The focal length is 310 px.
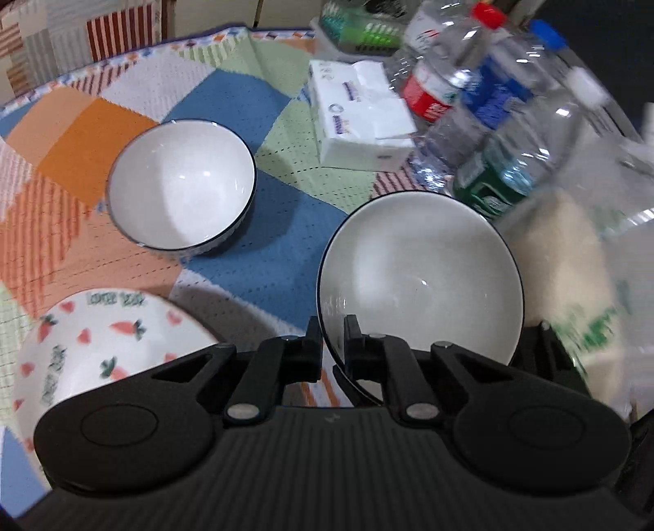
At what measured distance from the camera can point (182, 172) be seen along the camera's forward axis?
0.241 meters

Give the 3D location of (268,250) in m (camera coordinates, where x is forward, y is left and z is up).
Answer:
(0.264, 0.053, 0.001)

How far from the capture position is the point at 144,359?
0.593 ft

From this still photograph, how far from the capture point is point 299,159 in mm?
309

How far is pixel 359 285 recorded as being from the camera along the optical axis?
0.185 metres

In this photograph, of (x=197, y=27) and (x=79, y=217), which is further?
(x=197, y=27)

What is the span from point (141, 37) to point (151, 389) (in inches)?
49.31

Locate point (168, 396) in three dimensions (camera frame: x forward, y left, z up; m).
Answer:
(0.061, 0.039, -0.035)

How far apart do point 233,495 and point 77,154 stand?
366mm

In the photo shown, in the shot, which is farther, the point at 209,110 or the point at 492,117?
the point at 209,110

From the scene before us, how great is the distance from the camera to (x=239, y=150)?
230mm

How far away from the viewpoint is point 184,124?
22.3cm

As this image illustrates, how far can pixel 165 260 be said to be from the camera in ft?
0.771

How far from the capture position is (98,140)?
0.254 meters

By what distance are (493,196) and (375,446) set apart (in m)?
0.238

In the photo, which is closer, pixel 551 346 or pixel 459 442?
pixel 459 442

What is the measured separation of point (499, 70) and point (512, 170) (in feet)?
0.287
